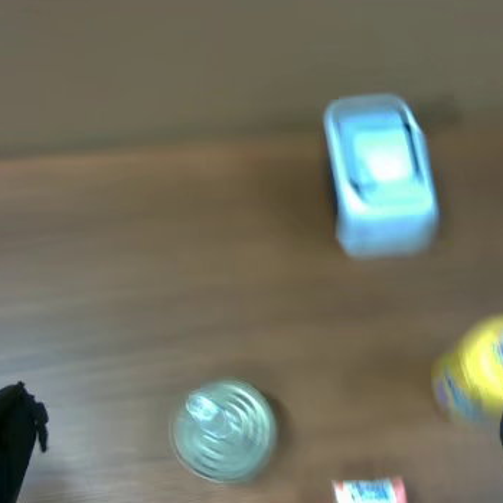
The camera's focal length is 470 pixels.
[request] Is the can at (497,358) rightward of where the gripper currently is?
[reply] Yes
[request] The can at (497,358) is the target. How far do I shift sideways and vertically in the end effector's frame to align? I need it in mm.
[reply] 165 millimetres right, then 149 millimetres down
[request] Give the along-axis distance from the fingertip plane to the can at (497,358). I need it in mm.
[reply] About 195 millimetres
